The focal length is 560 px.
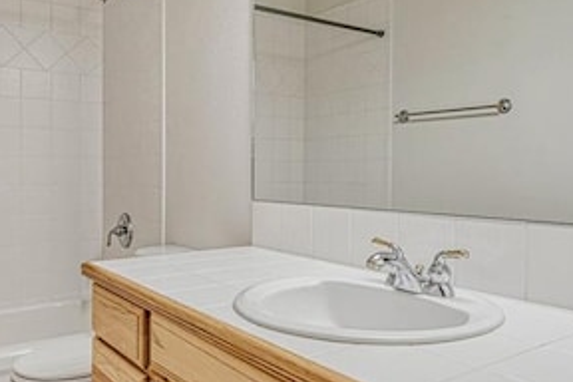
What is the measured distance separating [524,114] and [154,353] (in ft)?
2.88

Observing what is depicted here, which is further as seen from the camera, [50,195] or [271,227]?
[50,195]

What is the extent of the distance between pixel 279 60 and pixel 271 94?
0.11 metres

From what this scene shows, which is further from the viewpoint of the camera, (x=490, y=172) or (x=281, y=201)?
(x=281, y=201)

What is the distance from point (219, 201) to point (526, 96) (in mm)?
1117

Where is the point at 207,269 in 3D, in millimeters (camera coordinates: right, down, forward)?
(-198, 196, 1365)

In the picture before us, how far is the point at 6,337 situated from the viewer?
2565 mm

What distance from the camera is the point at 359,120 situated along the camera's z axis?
4.96 feet

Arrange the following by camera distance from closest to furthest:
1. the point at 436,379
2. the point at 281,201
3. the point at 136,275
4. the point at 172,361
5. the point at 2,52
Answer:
1. the point at 436,379
2. the point at 172,361
3. the point at 136,275
4. the point at 281,201
5. the point at 2,52

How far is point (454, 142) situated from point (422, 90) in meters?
0.16

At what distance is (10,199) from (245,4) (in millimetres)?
1654

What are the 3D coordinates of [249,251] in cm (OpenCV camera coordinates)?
(-12, 19, 167)

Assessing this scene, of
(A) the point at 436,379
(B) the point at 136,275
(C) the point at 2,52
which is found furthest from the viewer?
(C) the point at 2,52

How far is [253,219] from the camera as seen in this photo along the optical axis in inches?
71.0

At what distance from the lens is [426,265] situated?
125 centimetres

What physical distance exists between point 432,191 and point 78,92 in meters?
2.22

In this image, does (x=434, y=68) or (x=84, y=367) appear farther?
(x=84, y=367)

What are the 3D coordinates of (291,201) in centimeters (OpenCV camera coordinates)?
(1, 4, 168)

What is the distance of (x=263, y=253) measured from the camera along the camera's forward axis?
165cm

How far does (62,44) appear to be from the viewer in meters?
2.85

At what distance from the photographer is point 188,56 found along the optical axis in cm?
215

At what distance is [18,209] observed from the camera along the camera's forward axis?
8.94 ft

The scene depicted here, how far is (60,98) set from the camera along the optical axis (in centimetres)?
284
